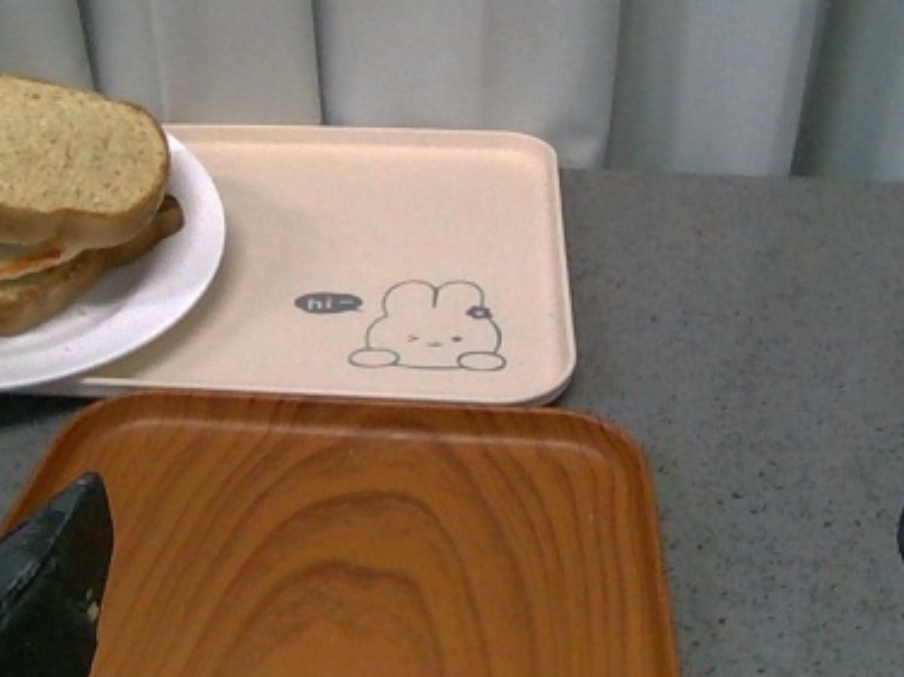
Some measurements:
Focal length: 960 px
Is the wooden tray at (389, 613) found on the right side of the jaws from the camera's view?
no
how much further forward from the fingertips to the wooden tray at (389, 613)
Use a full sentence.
To be level with the wooden tray at (389, 613), the gripper must still advance 14.4 cm.
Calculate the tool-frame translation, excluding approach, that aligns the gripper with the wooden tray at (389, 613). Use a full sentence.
The in-plane displacement from the gripper axis to the wooden tray at (389, 613) amounts to 1.5 cm left and 18.5 cm down.
